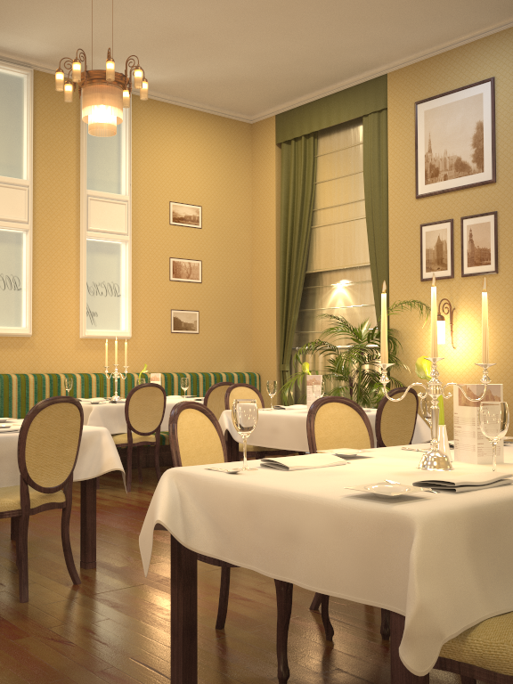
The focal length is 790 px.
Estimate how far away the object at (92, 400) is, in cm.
788.8
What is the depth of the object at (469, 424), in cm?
274.4
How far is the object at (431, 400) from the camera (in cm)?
282.9
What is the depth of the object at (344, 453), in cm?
292.3
